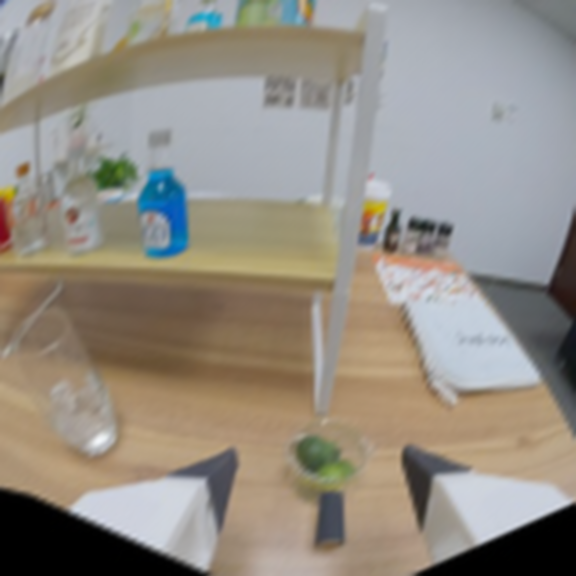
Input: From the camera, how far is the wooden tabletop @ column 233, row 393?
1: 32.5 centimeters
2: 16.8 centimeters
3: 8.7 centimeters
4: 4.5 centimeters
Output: 1
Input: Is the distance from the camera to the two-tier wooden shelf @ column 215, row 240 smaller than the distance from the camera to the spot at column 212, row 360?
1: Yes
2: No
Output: 1
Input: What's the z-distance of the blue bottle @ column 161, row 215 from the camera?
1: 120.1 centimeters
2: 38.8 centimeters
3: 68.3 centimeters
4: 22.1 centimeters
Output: 4
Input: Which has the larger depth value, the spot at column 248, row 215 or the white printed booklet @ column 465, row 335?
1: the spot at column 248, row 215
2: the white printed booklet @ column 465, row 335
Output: 2
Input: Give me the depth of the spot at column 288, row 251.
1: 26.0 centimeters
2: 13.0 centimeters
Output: 1
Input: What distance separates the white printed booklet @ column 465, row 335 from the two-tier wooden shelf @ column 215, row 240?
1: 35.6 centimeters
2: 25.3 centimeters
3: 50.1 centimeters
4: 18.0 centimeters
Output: 1
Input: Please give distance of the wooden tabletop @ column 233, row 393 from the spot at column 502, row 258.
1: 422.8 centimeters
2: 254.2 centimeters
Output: 2
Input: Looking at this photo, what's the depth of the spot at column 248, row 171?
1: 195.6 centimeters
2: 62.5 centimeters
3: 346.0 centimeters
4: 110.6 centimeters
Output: 1
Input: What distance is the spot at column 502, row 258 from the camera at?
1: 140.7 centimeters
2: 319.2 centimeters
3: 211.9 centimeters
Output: 3
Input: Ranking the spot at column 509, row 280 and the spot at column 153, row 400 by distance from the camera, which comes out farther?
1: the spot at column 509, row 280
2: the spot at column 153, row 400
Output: 1
